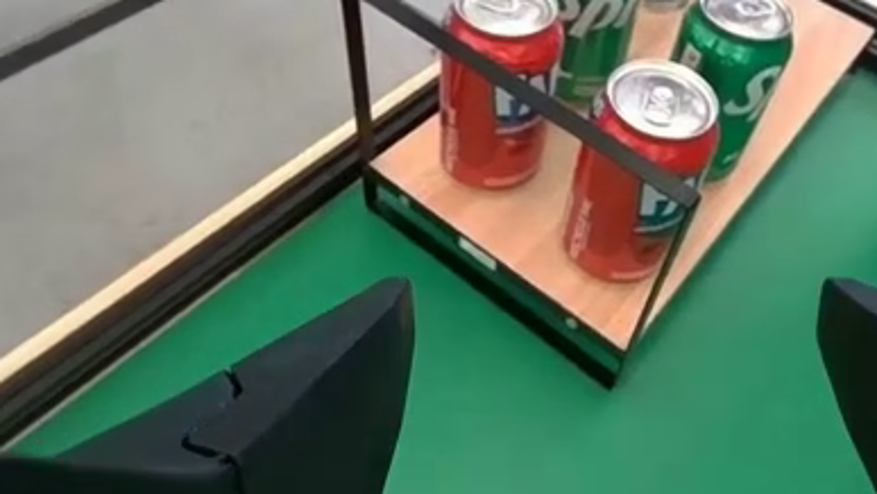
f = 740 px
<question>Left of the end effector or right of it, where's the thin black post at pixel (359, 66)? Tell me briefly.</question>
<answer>left</answer>
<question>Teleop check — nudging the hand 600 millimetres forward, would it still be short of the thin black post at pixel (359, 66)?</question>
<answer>no</answer>
